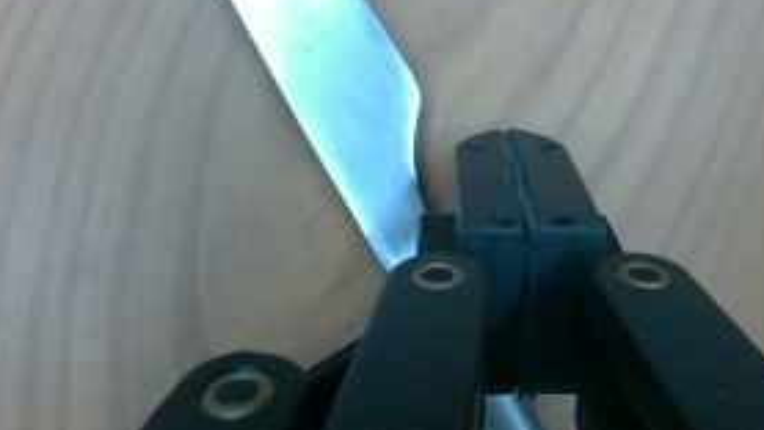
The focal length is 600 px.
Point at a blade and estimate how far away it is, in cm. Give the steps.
Location: (326, 48)
Opposite edges: (275, 74), (375, 16)
Size in the image = √((375 - 275)² + (74 - 16)²) = 116 px
Actual size ≈ 2.1 cm
Depth = focal length · actual size / size in the image = 600 · 2.1 / 116 = 10.9 cm
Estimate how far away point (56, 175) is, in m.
0.10
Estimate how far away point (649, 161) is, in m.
0.12
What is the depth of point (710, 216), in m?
0.12
